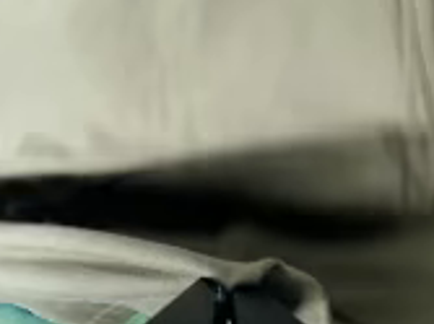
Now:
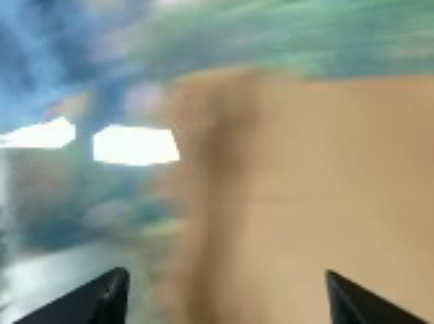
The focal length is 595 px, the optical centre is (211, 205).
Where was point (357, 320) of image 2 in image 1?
on the gripper
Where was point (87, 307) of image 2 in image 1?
on the gripper
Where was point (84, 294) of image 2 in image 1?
on the gripper
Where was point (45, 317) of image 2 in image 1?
on the gripper
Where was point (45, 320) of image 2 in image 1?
on the gripper
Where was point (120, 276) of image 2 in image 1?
on the gripper
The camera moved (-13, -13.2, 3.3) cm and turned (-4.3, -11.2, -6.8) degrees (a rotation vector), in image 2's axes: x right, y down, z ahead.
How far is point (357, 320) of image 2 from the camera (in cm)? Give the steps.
In image 1: it moves with the camera, so can't triangulate
Estimated depth ~ 13.7 cm
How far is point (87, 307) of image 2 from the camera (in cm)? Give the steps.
In image 1: it moves with the camera, so can't triangulate
Estimated depth ~ 13.3 cm
